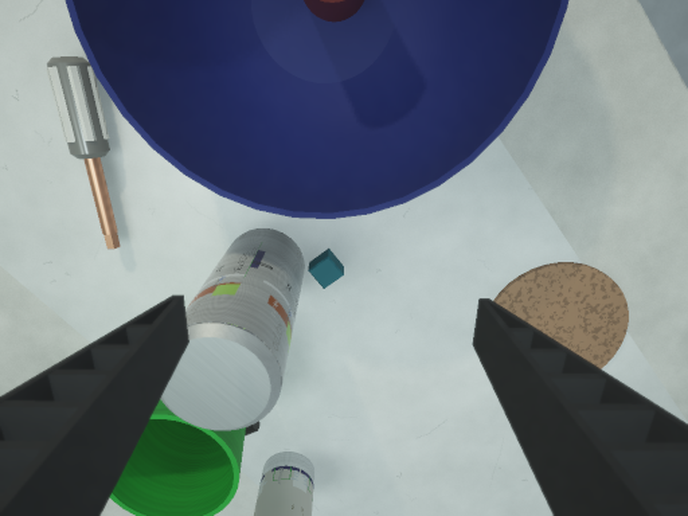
> Camera-to-can at (239, 335) range? Use a full sentence.
The distance from the camera to the can at (239, 335) is 175 mm.
> depth of the cube at (325, 268)
Use a full sentence.
The depth of the cube at (325, 268) is 289 mm.
> How far off is point (656, 261) from whoever took this picture? Use a full sentence.
The distance between the lens and point (656, 261) is 307 mm.
> What's the depth of the cup at (180, 469) in this frame? Use a full sentence.
The camera is separated from the cup at (180, 469) by 276 mm.
> Which is nearer to us in this shot, the coaster at (571, 308) or the screwdriver at (85, 129)? Use a full sentence.
Measured from the camera, the closer of the coaster at (571, 308) and the screwdriver at (85, 129) is the screwdriver.
> How far off is point (417, 105) from whoever took this picture? Use a full sentence.
Measured from the camera, point (417, 105) is 247 mm away.
> What's the distance to point (644, 149) from the camera position? Use a full sentence.
Measured from the camera, point (644, 149) is 280 mm away.
> does point (160, 63) sit closer to the lens than point (687, 121) does
Reply YES or NO.
YES
